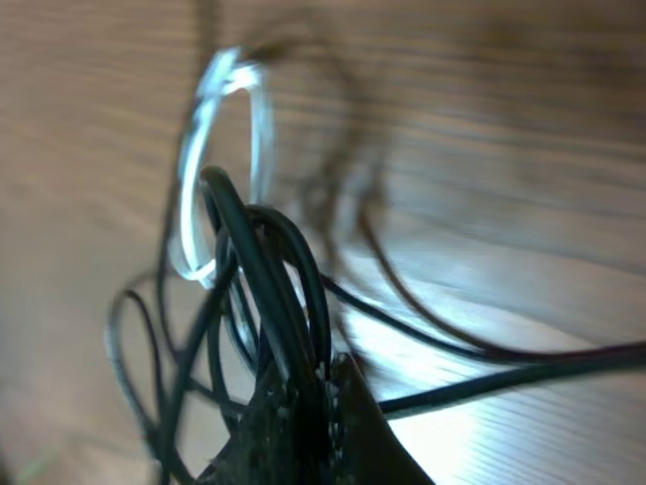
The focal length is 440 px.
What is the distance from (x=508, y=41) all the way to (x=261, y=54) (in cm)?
9.8

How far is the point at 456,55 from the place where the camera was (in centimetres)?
15.5

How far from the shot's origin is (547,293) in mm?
164

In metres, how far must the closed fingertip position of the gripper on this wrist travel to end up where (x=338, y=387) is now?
0.02

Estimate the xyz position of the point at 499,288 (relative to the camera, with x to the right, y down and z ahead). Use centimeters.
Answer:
(6.8, 1.8, 17.2)

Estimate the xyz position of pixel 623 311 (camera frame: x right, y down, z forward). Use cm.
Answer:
(10.4, 2.4, 15.5)

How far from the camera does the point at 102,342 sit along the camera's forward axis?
30.7 centimetres

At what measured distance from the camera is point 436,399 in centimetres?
19.8

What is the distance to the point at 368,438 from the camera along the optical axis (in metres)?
0.06

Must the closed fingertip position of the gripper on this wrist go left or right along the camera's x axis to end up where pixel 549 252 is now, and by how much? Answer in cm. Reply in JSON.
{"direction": "right", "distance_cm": 8.6}

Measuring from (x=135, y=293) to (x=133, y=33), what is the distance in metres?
0.15

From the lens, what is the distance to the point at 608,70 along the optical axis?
138mm

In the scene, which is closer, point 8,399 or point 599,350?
point 599,350

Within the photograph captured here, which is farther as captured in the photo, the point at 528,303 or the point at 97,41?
the point at 97,41

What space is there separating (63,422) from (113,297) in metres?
0.17

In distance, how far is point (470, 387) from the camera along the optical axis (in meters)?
0.19

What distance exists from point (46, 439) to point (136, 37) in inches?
15.06

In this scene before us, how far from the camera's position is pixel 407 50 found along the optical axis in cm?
16.2

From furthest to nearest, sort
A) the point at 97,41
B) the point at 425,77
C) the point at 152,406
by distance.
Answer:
the point at 152,406, the point at 97,41, the point at 425,77

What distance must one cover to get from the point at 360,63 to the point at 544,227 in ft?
0.30

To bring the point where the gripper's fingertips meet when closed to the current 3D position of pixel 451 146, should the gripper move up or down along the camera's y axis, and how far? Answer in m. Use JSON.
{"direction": "up", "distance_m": 0.070}

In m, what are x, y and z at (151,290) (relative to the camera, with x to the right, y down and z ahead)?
(-0.107, 0.030, 0.266)

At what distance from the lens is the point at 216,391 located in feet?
0.86

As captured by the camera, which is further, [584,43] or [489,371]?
[489,371]

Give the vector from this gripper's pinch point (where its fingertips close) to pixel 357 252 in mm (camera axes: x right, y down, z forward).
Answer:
(20, -30, 100)

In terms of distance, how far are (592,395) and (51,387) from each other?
39.3 centimetres

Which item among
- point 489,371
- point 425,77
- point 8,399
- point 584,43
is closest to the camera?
point 584,43
